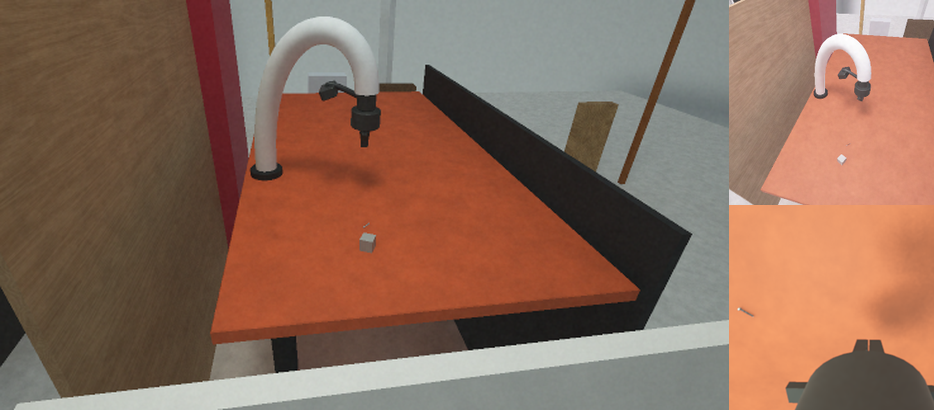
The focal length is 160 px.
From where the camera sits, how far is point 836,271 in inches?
9.69

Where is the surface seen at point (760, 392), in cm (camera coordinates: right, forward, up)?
(-13.4, 35.6, -16.8)

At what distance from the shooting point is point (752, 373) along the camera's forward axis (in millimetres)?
342

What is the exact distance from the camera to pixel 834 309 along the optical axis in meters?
0.267

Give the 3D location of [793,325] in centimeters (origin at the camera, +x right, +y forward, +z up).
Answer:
(-5.8, 29.1, -3.0)

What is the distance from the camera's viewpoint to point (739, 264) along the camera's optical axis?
27.2cm

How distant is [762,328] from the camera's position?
0.303m

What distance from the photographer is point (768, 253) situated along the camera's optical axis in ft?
0.846

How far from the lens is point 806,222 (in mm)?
233

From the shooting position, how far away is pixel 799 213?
0.759 ft

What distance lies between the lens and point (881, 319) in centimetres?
25.6

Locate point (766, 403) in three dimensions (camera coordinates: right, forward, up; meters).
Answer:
(-0.126, 0.365, -0.196)
